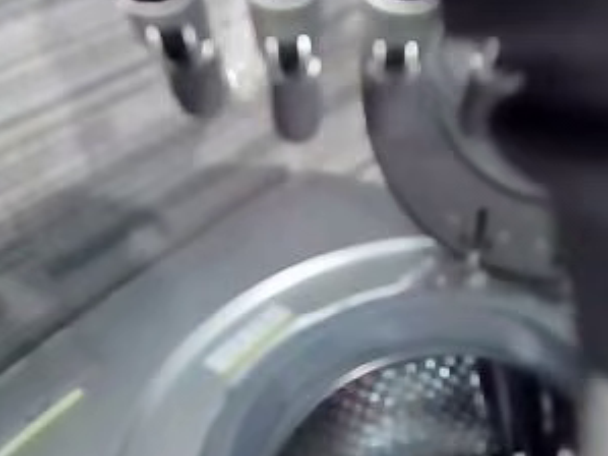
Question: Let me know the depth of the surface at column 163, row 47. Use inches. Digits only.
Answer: 5.7

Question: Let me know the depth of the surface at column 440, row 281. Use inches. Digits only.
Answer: 23.3

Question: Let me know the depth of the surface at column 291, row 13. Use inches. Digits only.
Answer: 5.4

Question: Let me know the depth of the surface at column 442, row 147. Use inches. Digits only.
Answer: 23.2

